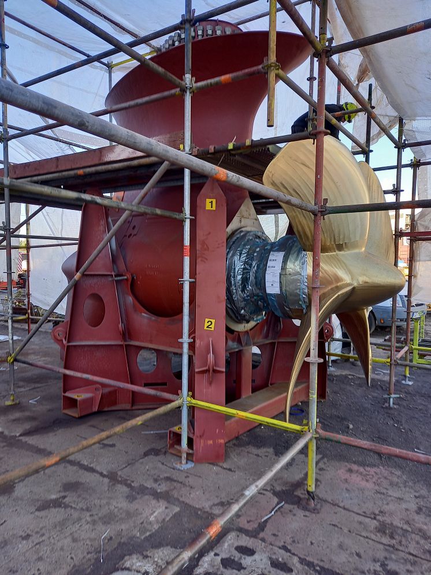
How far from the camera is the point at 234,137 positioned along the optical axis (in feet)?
15.3

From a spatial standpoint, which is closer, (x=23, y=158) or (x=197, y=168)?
(x=197, y=168)

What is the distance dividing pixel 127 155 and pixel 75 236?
29.6 ft

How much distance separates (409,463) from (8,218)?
5.30 meters

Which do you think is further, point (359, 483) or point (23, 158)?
point (23, 158)

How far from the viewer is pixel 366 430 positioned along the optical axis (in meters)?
4.66

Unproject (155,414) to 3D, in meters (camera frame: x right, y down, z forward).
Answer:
(-0.44, 0.92, 2.92)

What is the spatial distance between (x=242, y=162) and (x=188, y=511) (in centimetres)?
346

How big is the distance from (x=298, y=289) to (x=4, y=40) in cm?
453

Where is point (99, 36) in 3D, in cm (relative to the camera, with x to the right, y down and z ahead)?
(-103, -221, 353)

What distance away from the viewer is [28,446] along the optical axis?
13.2 feet

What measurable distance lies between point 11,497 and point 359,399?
4.51m

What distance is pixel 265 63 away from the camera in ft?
9.64

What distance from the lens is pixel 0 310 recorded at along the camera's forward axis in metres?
15.5

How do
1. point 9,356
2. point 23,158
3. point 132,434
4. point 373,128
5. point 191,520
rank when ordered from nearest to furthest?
point 191,520
point 132,434
point 9,356
point 373,128
point 23,158

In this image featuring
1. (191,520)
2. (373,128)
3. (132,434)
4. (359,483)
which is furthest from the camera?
(373,128)

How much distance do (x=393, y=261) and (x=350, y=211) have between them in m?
1.45

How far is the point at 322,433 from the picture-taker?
2838mm

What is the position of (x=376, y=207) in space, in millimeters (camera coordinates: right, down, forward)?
(1158, -572, 2873)

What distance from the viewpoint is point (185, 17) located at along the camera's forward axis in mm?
3764

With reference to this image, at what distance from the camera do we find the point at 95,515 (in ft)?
9.60

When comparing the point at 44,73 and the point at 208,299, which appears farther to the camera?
the point at 44,73

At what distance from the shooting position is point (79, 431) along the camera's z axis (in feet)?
14.5
